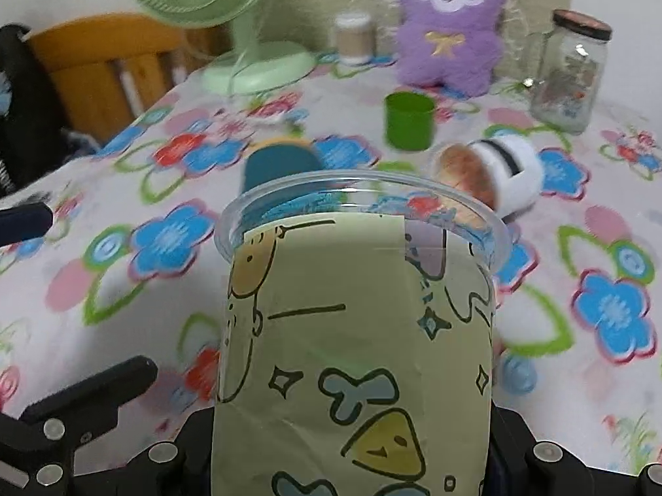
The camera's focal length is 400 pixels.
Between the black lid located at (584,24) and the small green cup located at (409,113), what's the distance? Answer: 22.6cm
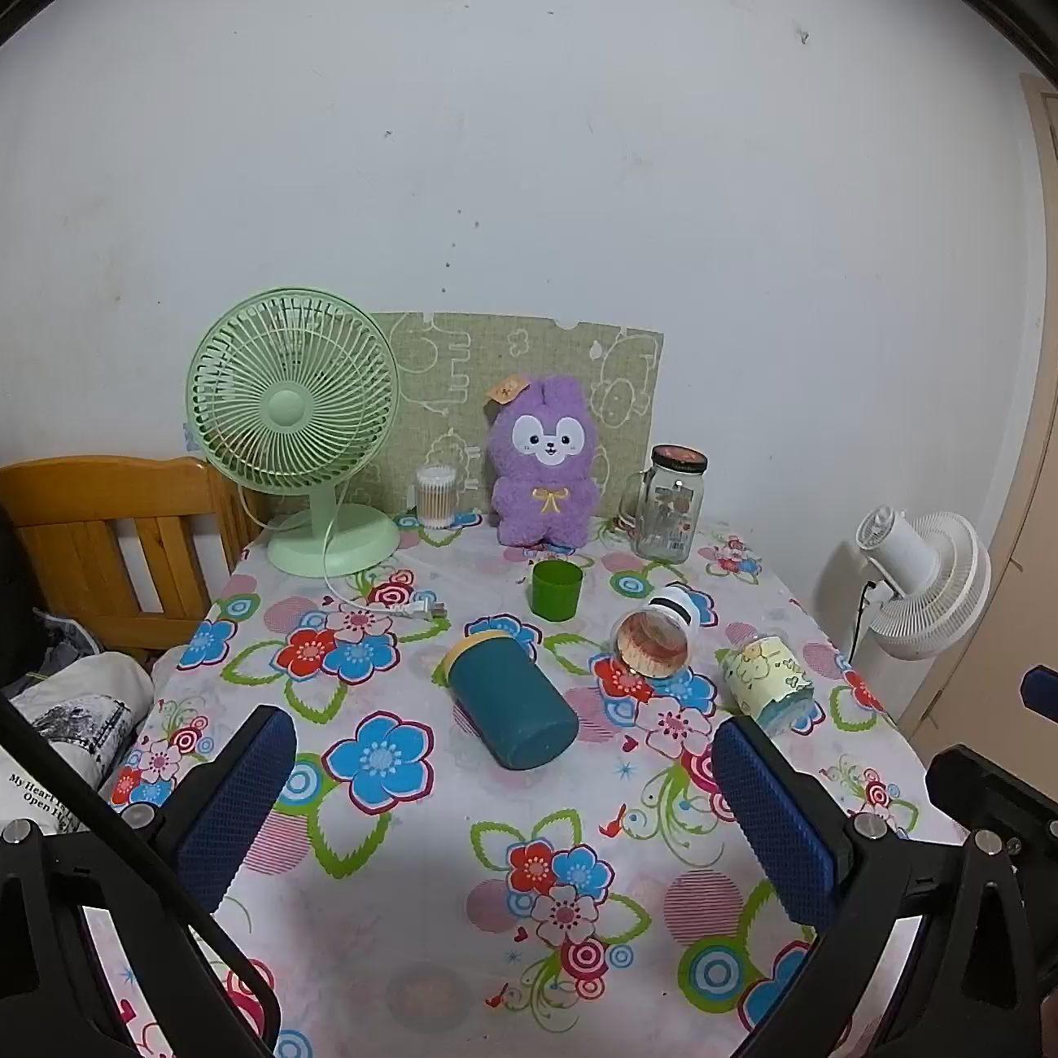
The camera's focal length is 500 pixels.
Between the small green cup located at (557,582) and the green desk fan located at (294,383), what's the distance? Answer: 33.3cm
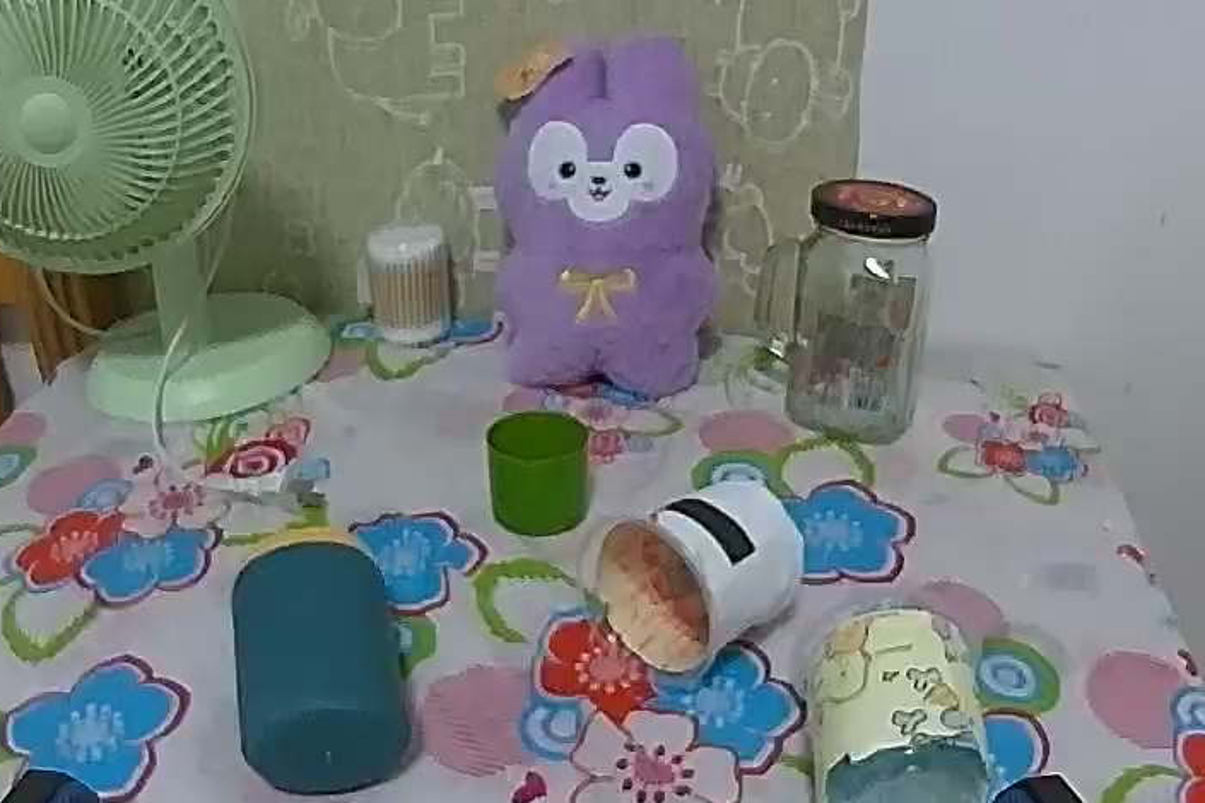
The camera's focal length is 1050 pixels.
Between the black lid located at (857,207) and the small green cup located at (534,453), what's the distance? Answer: 22.1cm
